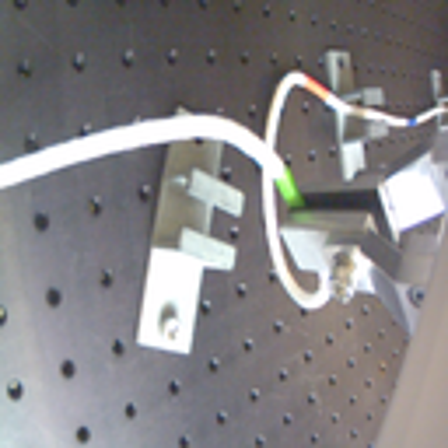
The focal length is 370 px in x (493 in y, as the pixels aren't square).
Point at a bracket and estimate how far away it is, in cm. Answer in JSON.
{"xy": [183, 246], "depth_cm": 15.1}
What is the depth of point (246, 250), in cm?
20.8
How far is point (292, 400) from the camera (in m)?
0.230
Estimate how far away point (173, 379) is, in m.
0.179
